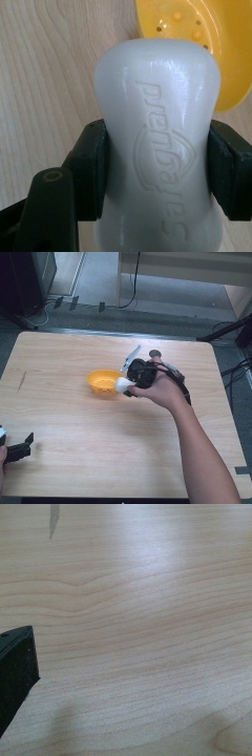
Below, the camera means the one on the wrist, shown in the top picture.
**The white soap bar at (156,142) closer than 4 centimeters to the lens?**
Nope

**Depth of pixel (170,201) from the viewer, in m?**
About 0.081 meters

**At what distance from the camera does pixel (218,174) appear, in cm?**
About 8.0 centimeters

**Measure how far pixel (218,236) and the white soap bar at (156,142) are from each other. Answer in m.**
About 0.045 meters

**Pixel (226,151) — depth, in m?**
About 0.076 meters

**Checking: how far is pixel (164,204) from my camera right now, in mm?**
About 81 millimeters

